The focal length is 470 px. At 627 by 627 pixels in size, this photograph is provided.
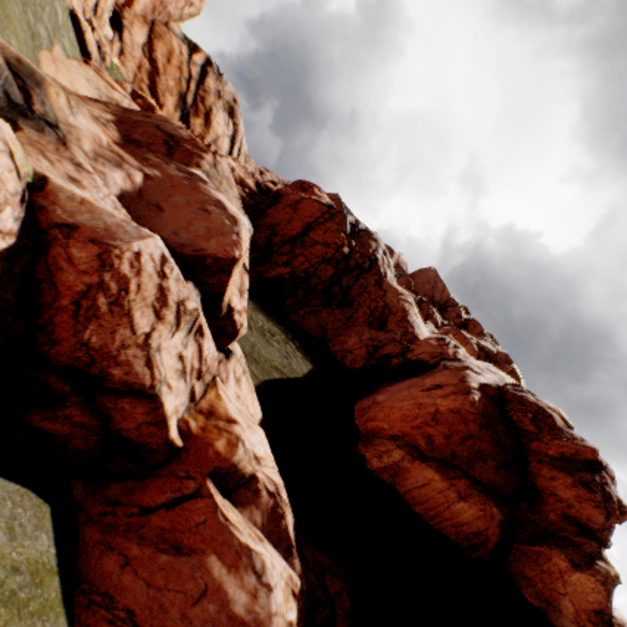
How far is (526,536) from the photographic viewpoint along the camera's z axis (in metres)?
20.3

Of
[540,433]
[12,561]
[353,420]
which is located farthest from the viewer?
[353,420]

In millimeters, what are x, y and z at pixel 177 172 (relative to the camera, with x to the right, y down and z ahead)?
(-4518, -4723, 16202)

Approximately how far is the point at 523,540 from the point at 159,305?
18.7m

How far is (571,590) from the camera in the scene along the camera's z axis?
18210mm

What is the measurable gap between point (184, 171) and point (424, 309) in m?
54.0

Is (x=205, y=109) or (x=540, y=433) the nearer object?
(x=540, y=433)

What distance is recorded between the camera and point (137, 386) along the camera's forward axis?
36.2 feet

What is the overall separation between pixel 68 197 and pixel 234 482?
8.18 m

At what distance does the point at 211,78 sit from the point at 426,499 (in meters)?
55.7

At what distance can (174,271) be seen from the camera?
11997 mm

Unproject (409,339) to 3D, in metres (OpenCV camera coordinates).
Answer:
(7.40, 1.96, 35.26)

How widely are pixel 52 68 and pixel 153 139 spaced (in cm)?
743

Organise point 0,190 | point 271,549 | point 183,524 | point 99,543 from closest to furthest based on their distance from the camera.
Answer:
1. point 0,190
2. point 99,543
3. point 183,524
4. point 271,549

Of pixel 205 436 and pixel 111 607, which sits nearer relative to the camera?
pixel 111 607

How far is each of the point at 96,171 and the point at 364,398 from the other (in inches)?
791

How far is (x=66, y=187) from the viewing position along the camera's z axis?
35.6 feet

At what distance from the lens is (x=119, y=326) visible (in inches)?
422

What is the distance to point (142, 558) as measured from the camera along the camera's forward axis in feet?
34.5

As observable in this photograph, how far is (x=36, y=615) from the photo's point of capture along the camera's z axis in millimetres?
8678

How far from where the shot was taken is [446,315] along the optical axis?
2838 inches

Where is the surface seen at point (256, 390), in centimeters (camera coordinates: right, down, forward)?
(-258, 363, 2223)
